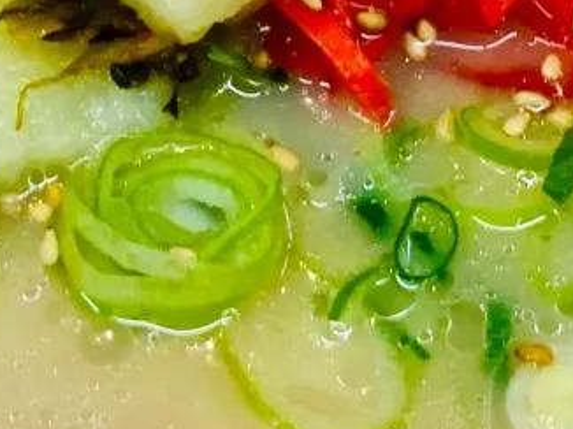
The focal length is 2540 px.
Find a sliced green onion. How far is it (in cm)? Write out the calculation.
Pixel: (174, 229)
Edges: (64, 257), (282, 203)
Apparent span = √((282 − 64)² + (257 − 203)²) = 225 px
True span ≈ 2.2 cm
Distance from the camera = focal length × true span ÷ apparent span = 2540 × 2.2 ÷ 225 = 24.8 cm
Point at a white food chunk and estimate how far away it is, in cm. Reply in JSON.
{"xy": [6, 106], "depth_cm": 25.4}
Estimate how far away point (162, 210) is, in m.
0.253
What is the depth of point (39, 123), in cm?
25.5
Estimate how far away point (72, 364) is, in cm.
25.0
